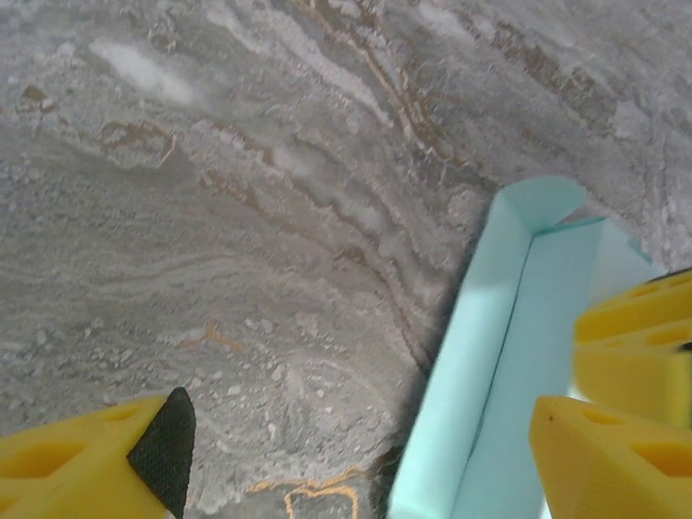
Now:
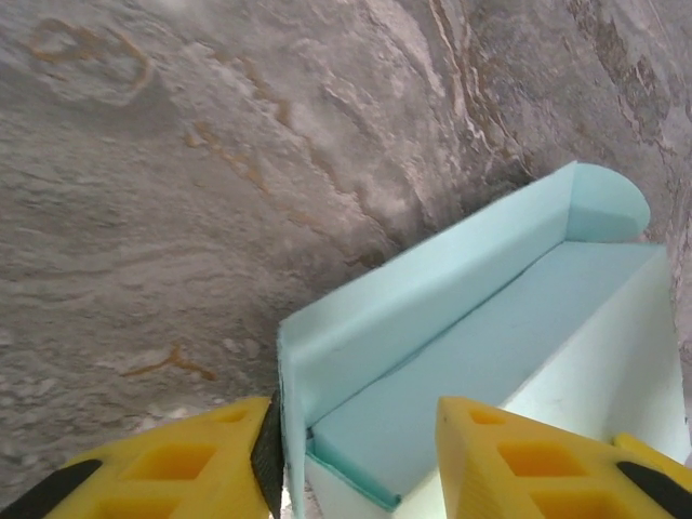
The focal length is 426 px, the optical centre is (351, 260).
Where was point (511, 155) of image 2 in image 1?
[463, 162]
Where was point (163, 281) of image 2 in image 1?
[197, 280]
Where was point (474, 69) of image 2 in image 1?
[415, 103]
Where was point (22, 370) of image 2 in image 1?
[110, 344]
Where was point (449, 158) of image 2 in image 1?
[406, 171]
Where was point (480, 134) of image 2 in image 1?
[431, 150]
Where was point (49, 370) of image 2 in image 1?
[127, 343]
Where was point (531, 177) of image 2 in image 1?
[485, 178]
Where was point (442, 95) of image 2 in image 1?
[392, 126]
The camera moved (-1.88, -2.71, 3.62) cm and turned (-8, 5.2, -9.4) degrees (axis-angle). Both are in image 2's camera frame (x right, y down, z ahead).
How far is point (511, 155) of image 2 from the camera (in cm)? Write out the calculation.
In image 1: (463, 162)
Lens distortion: small
Corrected for the turn = (463, 162) rotated by (8, -5.2, 9.4) degrees = (446, 117)
Disparity in x = 446 - 511 = -65 px
Pixels from centre = 446 - 351 = 95 px
Depth = (focal length × move right - pixels from centre × move ahead) / disparity = (426 × (-1.88) - 95 × 3.62) / (-65) = (-800.88 - 343.9) / (-65) = -1144.78 / (-65) = 17.6 cm
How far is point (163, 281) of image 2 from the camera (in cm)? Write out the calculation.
In image 1: (197, 280)
Lens distortion: small
Corrected for the turn = (197, 280) rotated by (8, -5.2, 9.4) degrees = (154, 190)
Disparity in y = 190 - 281 = -91 px
Pixels from centre = 190 - 260 = -70 px
Depth = (focal length × move down - pixels from centre × move ahead) / disparity = (426 × (-2.71) - (-70) × 3.62) / (-91) = (-1154.46 - (-253.4)) / (-91) = -901.06 / (-91) = 9.9 cm
